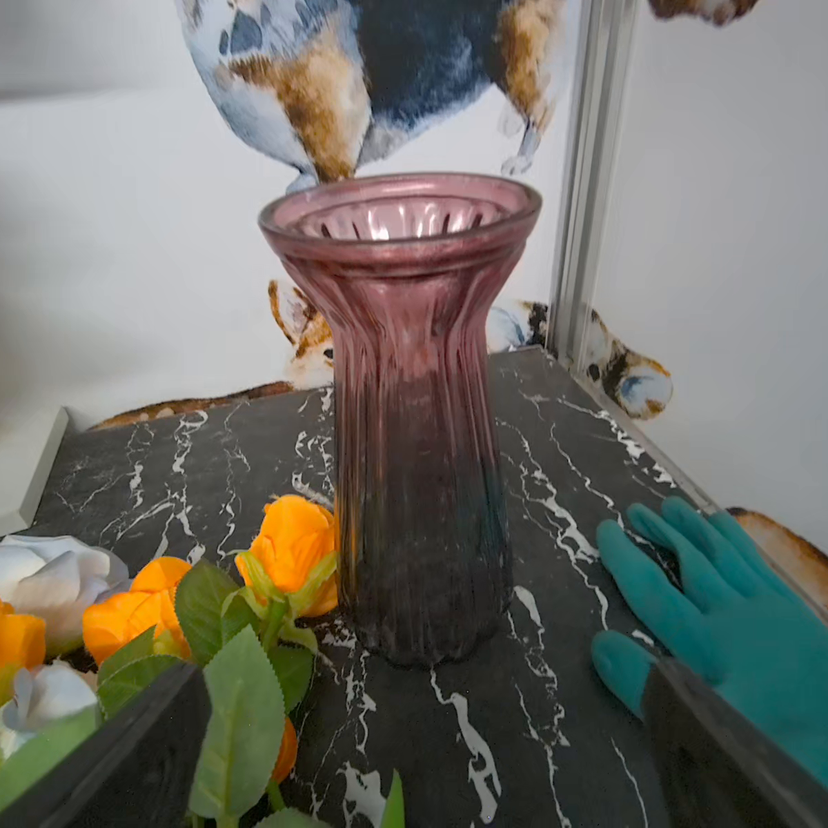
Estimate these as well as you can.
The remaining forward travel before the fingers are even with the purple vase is 100 mm.
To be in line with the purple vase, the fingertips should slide 7 mm left.
